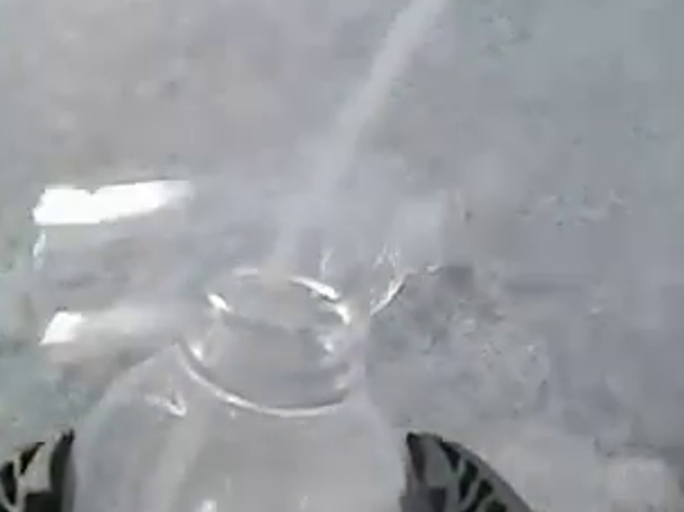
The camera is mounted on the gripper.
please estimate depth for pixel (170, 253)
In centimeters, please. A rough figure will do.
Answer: Roughly 26 cm from the viewpoint.
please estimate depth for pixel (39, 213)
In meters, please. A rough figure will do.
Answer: About 0.26 m.
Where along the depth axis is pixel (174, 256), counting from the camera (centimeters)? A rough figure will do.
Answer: 26 cm, roughly.
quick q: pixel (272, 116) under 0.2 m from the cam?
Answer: No.
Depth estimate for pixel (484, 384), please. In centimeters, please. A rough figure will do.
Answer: Depth: 26 cm.
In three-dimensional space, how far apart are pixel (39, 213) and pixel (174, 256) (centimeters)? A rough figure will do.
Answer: The distance is about 4 cm.
